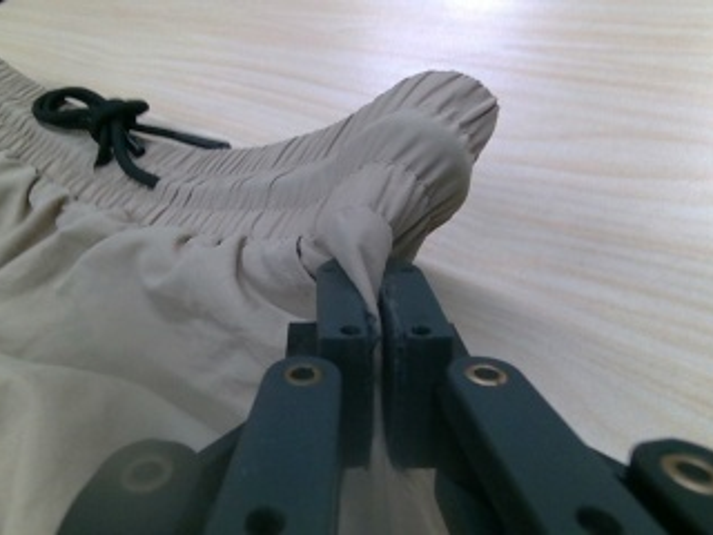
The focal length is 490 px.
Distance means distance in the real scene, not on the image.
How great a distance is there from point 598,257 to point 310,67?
0.187 meters

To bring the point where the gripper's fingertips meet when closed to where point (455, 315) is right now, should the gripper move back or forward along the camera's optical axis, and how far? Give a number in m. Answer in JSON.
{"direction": "forward", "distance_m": 0.053}

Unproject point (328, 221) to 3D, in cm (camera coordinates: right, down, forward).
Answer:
(-0.7, -1.1, 11.7)

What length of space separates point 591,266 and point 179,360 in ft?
0.463

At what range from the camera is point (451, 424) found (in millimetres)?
69

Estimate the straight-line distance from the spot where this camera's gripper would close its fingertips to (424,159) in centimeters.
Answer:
3.8

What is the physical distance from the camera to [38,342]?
17.4cm

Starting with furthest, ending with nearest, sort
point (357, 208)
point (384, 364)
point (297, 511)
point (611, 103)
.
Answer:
point (611, 103)
point (357, 208)
point (384, 364)
point (297, 511)

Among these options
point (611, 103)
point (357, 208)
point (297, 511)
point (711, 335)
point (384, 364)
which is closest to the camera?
point (297, 511)

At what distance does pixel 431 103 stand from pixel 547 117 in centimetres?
11.2

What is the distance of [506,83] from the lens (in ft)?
0.771

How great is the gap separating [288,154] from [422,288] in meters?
0.114

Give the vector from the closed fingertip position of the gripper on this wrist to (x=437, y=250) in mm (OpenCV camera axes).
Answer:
(29, -15, 71)

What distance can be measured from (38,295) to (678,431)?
0.228m

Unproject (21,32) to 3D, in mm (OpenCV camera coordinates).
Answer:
(-288, -202, 392)

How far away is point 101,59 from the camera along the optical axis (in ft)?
1.093

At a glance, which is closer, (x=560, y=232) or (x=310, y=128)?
(x=560, y=232)

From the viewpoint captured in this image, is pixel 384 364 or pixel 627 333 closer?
pixel 384 364

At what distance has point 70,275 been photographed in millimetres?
192

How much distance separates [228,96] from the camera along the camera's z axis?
0.897ft

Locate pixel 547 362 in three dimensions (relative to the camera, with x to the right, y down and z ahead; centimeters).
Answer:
(5.8, 2.9, 15.2)

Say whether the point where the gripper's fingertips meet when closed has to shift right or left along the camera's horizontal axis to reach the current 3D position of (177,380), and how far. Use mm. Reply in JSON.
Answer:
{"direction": "left", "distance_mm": 58}

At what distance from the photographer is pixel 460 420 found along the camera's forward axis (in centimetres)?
6.7

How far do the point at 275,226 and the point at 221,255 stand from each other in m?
0.021

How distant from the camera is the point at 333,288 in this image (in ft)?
0.312

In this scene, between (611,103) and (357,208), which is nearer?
(357,208)

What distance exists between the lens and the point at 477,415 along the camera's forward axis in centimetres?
6.3
